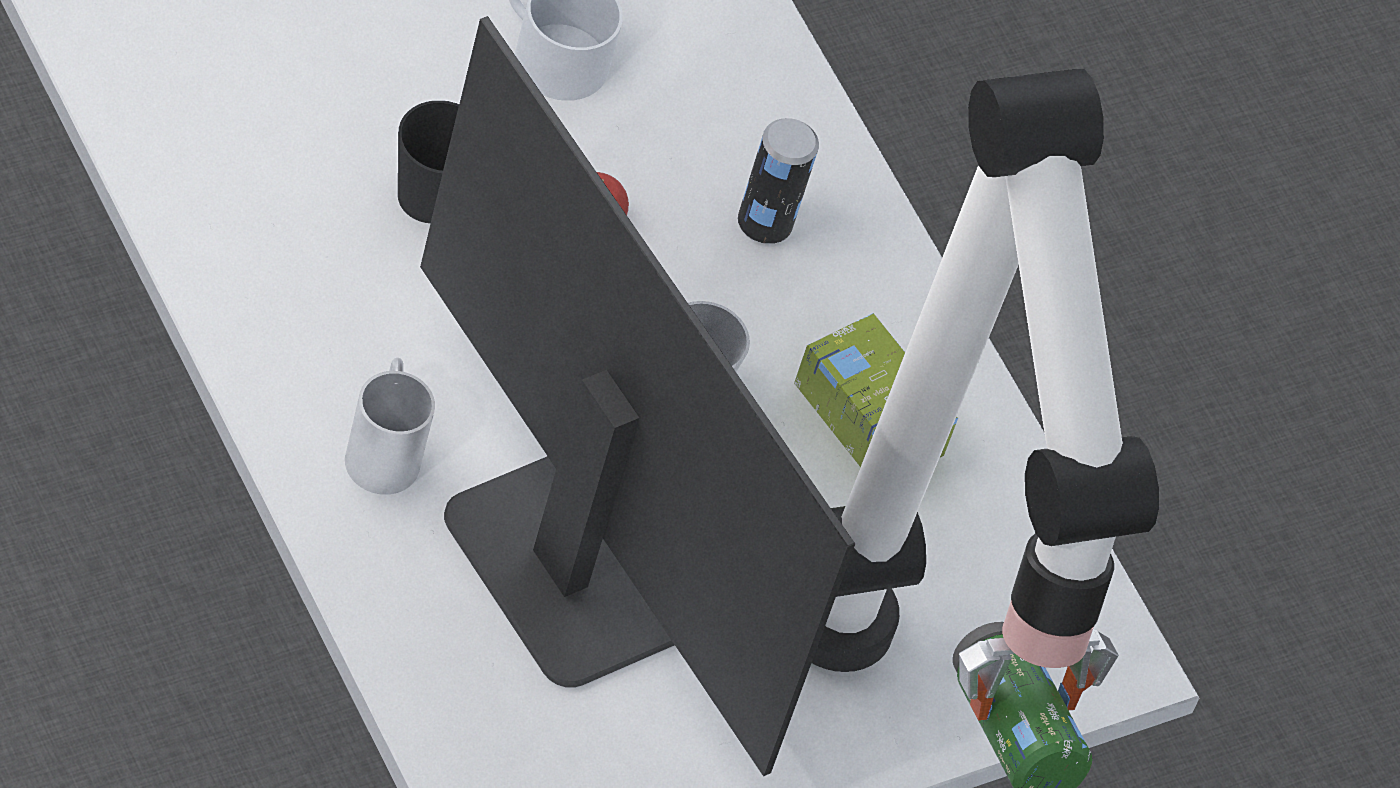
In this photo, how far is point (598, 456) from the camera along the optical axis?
508.4 centimetres

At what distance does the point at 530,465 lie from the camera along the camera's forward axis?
5326 mm

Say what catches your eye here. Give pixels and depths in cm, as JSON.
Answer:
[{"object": "can", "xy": [778, 181], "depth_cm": 544.5}, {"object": "jar", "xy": [1030, 723], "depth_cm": 481.8}]

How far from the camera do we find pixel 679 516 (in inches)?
198.82

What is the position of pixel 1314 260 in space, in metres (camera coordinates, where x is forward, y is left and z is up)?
(6.688, -0.696, 0.151)

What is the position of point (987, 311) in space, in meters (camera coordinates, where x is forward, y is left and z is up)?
(4.838, -0.236, 0.068)

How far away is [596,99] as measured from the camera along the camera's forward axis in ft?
18.341

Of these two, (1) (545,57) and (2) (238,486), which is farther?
(2) (238,486)

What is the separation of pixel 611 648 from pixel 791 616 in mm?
339

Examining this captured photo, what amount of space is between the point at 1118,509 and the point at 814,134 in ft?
2.806

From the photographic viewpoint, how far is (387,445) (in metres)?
5.229

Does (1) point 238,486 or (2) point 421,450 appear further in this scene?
(1) point 238,486

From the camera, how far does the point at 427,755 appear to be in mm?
5145

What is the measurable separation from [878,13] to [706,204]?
1278mm

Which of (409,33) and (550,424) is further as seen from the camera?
(409,33)

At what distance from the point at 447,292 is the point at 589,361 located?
25.3 centimetres

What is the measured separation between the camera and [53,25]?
18.125ft

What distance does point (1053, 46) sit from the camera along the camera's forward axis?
267.62 inches
